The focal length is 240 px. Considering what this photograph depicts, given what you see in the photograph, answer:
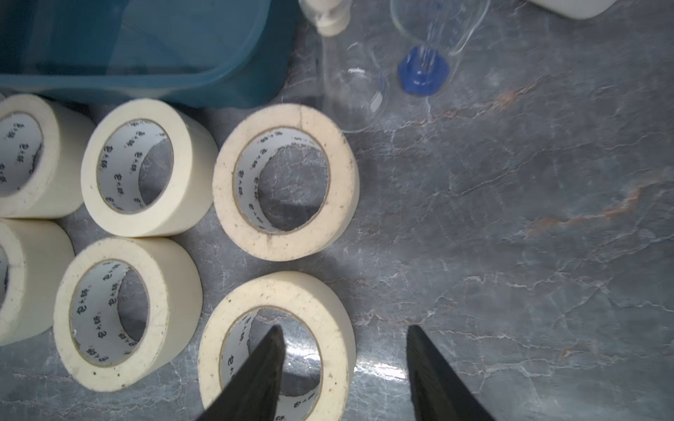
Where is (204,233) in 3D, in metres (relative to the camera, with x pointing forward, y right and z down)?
(0.233, -0.136, 0.027)

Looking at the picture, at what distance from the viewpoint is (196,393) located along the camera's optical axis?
21.9cm

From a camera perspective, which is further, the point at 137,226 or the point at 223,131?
the point at 223,131

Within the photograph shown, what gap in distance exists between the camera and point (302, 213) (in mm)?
217

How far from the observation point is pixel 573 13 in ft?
0.622

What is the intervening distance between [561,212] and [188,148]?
306mm

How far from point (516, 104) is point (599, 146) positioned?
0.219ft

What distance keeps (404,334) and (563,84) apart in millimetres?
231

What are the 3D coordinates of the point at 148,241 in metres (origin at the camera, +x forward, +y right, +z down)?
(0.211, -0.174, 0.031)

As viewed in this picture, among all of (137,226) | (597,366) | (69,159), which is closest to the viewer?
(597,366)

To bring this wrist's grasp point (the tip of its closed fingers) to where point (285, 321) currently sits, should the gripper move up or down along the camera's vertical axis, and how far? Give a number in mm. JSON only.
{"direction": "down", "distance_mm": 46}

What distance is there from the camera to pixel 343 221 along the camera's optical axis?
0.178 meters

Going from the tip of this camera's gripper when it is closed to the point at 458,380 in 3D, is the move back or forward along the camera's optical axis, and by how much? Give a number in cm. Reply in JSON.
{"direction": "back", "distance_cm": 2.5}

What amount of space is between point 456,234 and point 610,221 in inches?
4.33

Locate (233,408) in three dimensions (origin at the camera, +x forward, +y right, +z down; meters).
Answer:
(0.060, -0.028, 0.048)

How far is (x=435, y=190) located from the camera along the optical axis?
200mm

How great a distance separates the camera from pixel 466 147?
201 mm

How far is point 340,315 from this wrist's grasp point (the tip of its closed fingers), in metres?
0.091

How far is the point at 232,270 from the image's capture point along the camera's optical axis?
0.224m

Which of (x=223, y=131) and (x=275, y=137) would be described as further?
(x=223, y=131)

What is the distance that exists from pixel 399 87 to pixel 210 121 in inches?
7.51

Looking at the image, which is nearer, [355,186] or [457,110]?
[355,186]

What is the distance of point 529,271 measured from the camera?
18.2 cm

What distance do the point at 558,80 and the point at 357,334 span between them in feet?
0.841

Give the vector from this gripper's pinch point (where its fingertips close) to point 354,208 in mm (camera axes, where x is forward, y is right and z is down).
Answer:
(102, 9, -48)

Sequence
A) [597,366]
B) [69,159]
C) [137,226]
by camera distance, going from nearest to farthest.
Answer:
[597,366], [137,226], [69,159]

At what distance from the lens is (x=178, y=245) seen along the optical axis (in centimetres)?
23.2
